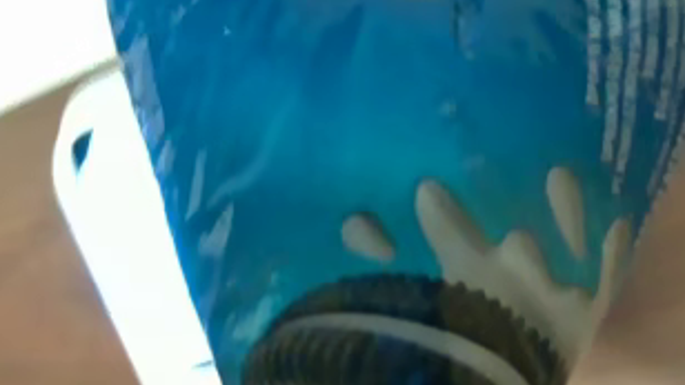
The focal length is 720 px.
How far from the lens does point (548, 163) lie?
68 mm

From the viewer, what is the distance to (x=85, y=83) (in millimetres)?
347

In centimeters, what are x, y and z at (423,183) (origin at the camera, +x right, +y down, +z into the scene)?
(0.7, -0.1, 6.6)

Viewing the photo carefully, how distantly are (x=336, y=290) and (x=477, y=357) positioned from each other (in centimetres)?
1.4

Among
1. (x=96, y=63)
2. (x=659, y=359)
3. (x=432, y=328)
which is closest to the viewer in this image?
(x=432, y=328)

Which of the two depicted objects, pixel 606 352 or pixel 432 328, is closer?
pixel 432 328

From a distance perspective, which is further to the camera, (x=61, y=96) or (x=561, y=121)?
(x=61, y=96)

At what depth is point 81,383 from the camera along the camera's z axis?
33.6cm

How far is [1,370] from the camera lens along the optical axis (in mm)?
360

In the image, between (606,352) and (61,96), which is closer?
(606,352)

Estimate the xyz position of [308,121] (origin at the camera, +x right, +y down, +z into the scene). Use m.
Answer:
(-0.003, -0.007, 0.069)

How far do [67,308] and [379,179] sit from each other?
1.023 ft

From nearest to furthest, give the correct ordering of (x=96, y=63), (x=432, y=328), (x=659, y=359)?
(x=432, y=328), (x=659, y=359), (x=96, y=63)

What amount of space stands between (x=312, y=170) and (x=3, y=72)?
0.32 meters

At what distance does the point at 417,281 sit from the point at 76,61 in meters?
0.31

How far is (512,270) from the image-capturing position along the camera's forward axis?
0.07 meters

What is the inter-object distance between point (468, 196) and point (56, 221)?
0.32 metres

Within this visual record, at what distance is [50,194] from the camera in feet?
1.16

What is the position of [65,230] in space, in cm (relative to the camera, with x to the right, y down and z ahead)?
(-13.1, 1.8, 34.7)

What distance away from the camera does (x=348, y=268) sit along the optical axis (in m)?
0.07

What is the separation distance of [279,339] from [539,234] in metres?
0.03

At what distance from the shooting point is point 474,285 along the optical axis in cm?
6.5

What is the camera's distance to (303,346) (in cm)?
6.6
